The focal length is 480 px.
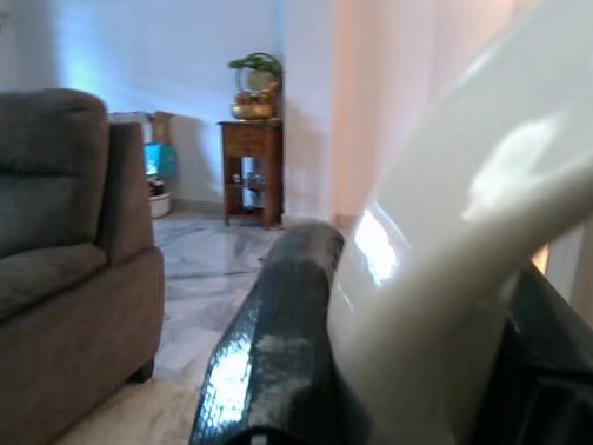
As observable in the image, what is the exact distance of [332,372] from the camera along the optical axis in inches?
2.29

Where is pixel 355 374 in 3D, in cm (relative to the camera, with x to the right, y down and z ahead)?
(0.7, 1.9, 5.8)

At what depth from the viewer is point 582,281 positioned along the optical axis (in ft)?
3.01

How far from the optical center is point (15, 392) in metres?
1.00

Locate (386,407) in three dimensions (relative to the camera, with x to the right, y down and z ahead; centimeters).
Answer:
(1.1, 2.3, 6.0)

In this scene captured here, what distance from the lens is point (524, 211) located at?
5.9cm

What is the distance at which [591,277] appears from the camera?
2.983ft

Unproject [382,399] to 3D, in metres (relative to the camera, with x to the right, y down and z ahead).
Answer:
(0.011, 0.022, 0.059)

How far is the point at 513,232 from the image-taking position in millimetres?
60

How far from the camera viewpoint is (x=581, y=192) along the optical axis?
5.7 cm

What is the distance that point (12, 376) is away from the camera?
38.87 inches

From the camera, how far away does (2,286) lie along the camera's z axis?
981 millimetres
